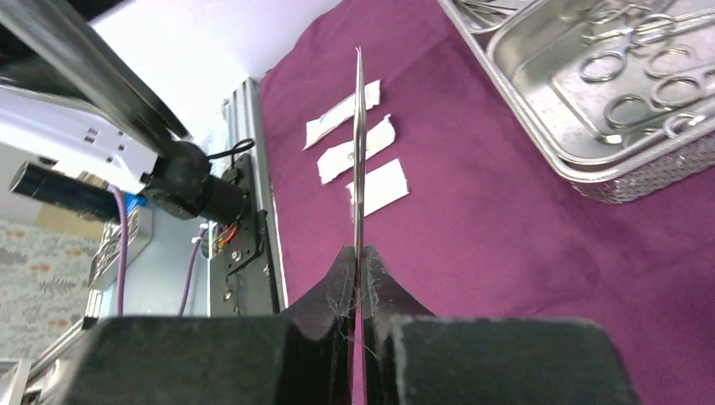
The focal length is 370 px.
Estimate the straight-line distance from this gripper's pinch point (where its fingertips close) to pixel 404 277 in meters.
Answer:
0.200

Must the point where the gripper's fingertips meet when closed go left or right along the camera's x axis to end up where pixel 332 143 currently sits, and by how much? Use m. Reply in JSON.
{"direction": "left", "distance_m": 0.036}

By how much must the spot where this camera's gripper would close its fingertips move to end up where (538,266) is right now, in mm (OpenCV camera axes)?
(133, 26, 122)

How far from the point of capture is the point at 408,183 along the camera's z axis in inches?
14.81

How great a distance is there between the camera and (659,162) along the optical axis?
0.204 meters

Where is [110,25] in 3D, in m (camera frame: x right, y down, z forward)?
(-0.415, -0.299, 0.595)

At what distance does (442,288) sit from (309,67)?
42.9 cm

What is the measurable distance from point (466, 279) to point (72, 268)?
7.828 feet

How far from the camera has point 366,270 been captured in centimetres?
11.2

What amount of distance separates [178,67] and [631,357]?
2.517 ft

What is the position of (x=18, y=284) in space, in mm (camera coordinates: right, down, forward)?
(-1690, 386, 1782)

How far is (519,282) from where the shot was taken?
276mm

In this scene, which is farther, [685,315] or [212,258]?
[212,258]

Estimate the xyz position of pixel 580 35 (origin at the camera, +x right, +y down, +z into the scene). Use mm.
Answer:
(191, -148, 313)

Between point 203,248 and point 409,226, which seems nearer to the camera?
point 409,226

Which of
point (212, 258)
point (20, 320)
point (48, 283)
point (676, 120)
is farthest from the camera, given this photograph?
point (48, 283)

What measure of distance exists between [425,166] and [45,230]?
7.919 ft

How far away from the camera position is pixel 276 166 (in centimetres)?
53.8

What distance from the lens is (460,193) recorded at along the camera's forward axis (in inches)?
13.18

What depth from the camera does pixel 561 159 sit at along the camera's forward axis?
23.0 centimetres

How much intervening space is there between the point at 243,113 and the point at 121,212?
1.004 feet

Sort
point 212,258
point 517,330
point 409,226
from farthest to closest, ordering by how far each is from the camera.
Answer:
point 212,258, point 409,226, point 517,330

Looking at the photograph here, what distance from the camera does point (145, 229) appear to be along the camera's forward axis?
0.729 meters

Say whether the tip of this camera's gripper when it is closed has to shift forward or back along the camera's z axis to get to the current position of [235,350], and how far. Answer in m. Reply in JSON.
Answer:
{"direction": "back", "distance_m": 0.118}

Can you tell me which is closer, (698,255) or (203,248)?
(698,255)

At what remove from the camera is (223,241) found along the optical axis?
54.5cm

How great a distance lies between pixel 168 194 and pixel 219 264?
0.138 meters
